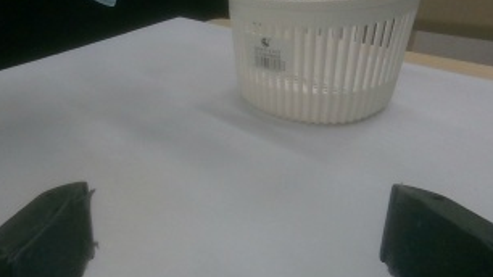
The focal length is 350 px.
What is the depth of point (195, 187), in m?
0.25
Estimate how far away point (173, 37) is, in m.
0.53
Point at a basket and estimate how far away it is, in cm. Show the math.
Pixel: (323, 50)
Opposite edges: (234, 53), (403, 53)
Apparent span = 403 - 234 = 169 px
Physical span: about 13.9 cm
Depth = focal length * physical span / apparent span = 350 * 13.9 / 169 = 28.8 cm
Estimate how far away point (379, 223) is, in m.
0.21
